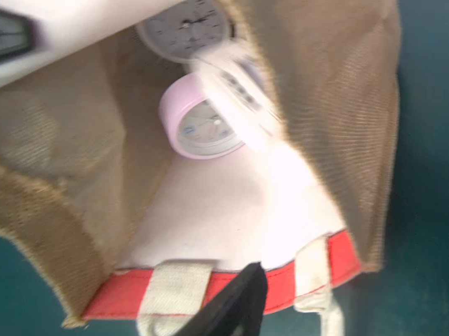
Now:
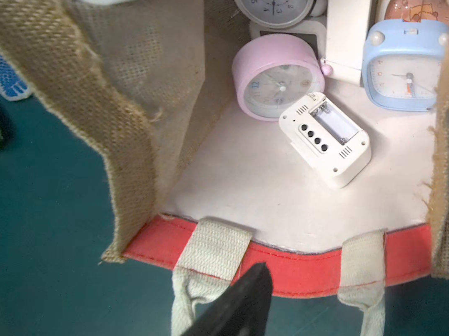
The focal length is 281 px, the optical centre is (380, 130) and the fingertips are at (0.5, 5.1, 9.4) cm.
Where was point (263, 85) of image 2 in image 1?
[199, 126]
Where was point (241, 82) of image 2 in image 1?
[170, 128]
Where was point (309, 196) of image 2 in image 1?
[267, 214]
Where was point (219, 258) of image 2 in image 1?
[181, 296]
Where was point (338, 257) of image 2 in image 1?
[293, 268]
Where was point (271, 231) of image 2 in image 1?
[233, 257]
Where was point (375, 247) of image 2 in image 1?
[320, 252]
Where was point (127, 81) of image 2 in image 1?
[30, 162]
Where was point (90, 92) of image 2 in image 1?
out of view
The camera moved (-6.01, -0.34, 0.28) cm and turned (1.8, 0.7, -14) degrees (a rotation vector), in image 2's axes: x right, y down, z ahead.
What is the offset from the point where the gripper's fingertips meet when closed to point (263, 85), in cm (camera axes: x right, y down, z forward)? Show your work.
Same point in image 1: (199, 126)
Lens distortion: small
Corrected for the turn = (199, 126) rotated by (-1.8, -0.7, 14) degrees = (200, 90)
Shift in x = 200 - 263 = -63 px
Pixels from centre = 200 - 380 = -180 px
Depth = (focal length * move right - pixels from centre * move ahead) / shift = (281 * (-6.01) - (-180) * 0.28) / (-63) = (-1688.81 - (-50.4)) / (-63) = -1638.41 / (-63) = 26.0 cm
Right of the camera: about -10.8 cm
Down from the camera: about -3.9 cm
Offset = (right, down, depth) - fingertips = (-10.8, -3.9, 26.0) - (0.5, 5.1, 9.4) = (-11.3, -9.0, 16.6) cm
Would the fingertips close on that exact spot? no
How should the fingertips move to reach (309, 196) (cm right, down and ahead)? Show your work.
Same point in image 1: (267, 214)
Lens distortion: small
Corrected for the turn = (267, 214) rotated by (-1.8, -0.7, 14) degrees = (244, 193)
Shift in x = 244 - 309 = -65 px
Pixels from centre = 244 - 380 = -136 px
Depth = (focal length * move right - pixels from centre * move ahead) / shift = (281 * (-6.01) - (-136) * 0.28) / (-65) = (-1688.81 - (-38.08)) / (-65) = -1650.73 / (-65) = 25.4 cm
Right of the camera: about -6.4 cm
Down from the camera: about 5.6 cm
Offset = (right, down, depth) - fingertips = (-6.4, 5.6, 25.4) - (0.5, 5.1, 9.4) = (-6.9, 0.5, 16.0) cm
Would the fingertips close on that exact spot? no
